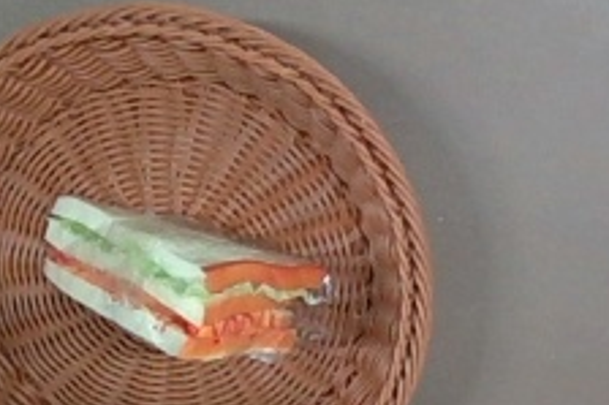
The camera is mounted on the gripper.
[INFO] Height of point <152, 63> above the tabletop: 2.4 centimeters
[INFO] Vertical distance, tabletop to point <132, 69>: 1.9 centimeters
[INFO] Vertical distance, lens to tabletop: 60.4 centimeters
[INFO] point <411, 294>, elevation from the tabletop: 4.3 centimeters
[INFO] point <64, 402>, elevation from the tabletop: 1.6 centimeters
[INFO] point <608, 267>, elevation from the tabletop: 0.0 centimeters
